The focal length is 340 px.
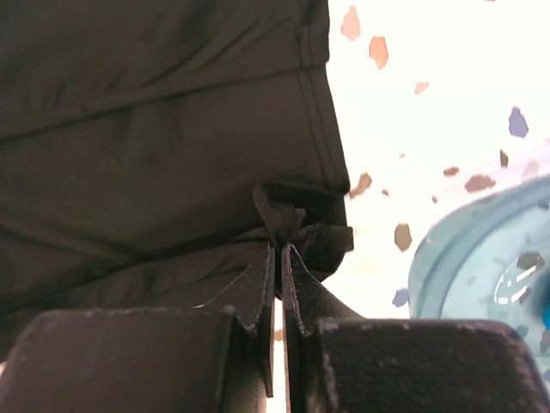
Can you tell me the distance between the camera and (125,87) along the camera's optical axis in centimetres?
19.7

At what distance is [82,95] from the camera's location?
19.7 cm

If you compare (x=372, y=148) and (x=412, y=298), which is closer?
(x=372, y=148)

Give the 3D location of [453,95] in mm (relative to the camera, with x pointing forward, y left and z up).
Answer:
(209, -107, 73)

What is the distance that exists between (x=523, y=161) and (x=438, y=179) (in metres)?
0.059

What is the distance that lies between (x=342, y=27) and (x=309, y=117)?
5.4 centimetres

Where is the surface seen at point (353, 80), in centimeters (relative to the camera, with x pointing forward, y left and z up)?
(20.4, -4.4, 8.0)

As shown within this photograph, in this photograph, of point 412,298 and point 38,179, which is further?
point 412,298

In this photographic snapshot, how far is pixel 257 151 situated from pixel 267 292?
0.134 meters

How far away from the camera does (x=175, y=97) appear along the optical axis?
0.201 meters

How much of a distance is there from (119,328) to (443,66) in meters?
0.230

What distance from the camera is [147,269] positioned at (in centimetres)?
22.0

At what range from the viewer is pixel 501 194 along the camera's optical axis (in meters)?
0.223

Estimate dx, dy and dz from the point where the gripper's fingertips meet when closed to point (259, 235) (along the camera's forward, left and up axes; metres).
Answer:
(0.067, 0.013, 0.003)

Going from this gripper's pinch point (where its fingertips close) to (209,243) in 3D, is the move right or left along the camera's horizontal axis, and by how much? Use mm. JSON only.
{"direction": "left", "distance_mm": 46}

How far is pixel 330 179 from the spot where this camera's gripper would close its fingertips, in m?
0.084

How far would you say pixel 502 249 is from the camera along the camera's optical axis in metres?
0.236

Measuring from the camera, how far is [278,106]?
20.5 cm

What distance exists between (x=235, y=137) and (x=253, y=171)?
2.4 cm

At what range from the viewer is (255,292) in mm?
90

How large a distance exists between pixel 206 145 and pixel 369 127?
0.334ft

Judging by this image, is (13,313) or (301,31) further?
(13,313)

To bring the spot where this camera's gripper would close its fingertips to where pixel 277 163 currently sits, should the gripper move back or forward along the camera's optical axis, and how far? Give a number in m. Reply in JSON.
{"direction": "forward", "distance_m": 0.064}

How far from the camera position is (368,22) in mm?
197

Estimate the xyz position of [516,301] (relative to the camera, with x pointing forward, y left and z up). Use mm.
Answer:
(246, -172, -66)
